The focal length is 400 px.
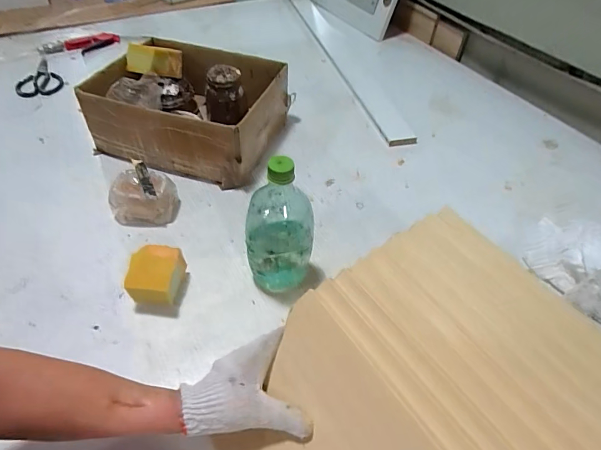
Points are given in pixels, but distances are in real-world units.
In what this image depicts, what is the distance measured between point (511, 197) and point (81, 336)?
73.8 centimetres

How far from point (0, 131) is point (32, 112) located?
0.254 feet

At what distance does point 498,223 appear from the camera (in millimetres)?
695

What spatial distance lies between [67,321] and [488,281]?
0.525 meters

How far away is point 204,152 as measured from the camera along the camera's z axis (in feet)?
2.190

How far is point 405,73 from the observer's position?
3.844 ft

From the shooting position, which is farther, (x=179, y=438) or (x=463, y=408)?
(x=179, y=438)

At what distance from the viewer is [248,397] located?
38.0 cm

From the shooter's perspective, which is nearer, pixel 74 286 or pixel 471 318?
pixel 471 318

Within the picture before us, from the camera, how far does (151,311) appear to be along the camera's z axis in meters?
0.536

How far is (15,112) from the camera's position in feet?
2.883

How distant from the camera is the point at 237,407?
1.229 ft

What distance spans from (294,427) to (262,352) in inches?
2.96

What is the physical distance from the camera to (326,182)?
28.71 inches

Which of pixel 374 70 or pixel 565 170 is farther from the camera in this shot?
pixel 374 70

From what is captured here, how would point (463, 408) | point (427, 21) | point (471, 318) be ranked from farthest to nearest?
point (427, 21)
point (471, 318)
point (463, 408)

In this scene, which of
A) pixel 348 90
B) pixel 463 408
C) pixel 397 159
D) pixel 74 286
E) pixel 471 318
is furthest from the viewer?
pixel 348 90

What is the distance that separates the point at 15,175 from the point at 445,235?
761 mm

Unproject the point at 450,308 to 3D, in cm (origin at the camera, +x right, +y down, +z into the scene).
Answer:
(15.6, 8.7, 42.4)

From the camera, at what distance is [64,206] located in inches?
26.59

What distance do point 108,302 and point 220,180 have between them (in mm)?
276

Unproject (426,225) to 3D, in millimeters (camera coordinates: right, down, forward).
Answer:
(149, 0, 483)

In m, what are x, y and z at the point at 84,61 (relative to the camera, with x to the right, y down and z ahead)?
(-0.584, -0.442, 1.053)
